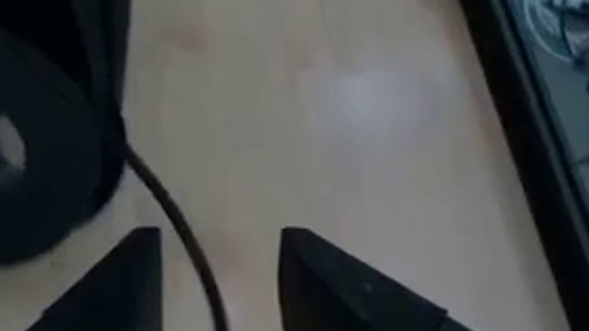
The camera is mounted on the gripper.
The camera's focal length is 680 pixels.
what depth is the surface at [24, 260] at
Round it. 8 inches
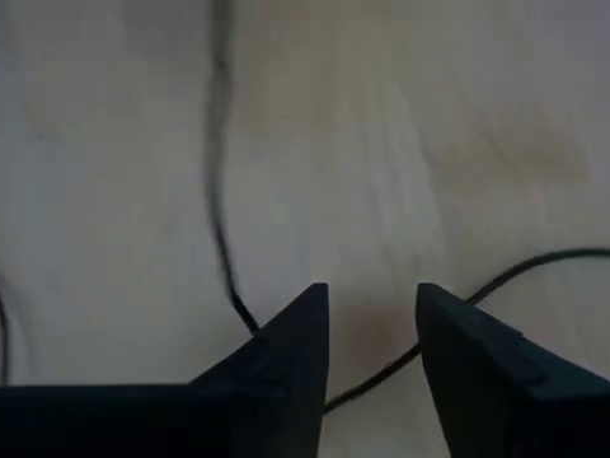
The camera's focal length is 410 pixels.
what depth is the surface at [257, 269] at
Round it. 5 inches
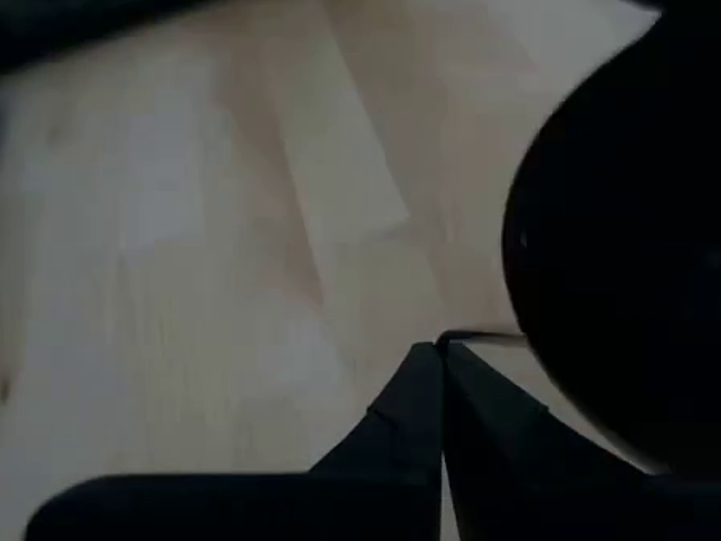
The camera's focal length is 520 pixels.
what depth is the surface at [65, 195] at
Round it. 11 inches
